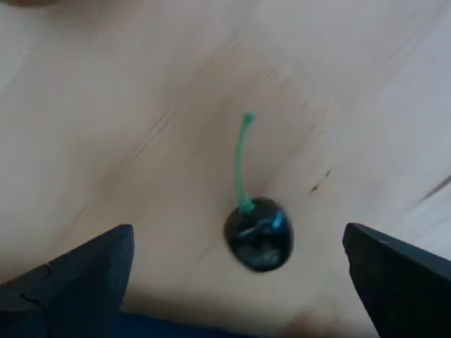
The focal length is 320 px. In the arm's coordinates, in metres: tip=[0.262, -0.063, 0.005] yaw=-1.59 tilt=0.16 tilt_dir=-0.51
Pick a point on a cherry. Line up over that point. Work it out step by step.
Cherry: at (258, 236)
Where the gripper would land: (229, 236)
Offset right in the picture ≈ 0.009 m
Offset up in the picture ≈ 0.001 m
Picture right, in the arm's axes = (cos(yaw), sin(yaw)) = (cos(-1.59), sin(-1.59)) = (-0.019, -1.000)
Picture up, in the arm's axes = (-sin(yaw), cos(yaw)) = (1.000, -0.019)
Move = offset right × picture right + offset up × picture up = 0.009 × (-0.019, -1.000) + 0.001 × (1.000, -0.019) = (0.001, -0.009) m
Target = tip + move = (0.262, -0.063) + (0.001, -0.009) = (0.263, -0.072) m
Length of the move = √(0.001² + (-0.009)²) = 0.009 m
Lined up before moving (within 0.02 m)? 0.009 < 0.02, so yes
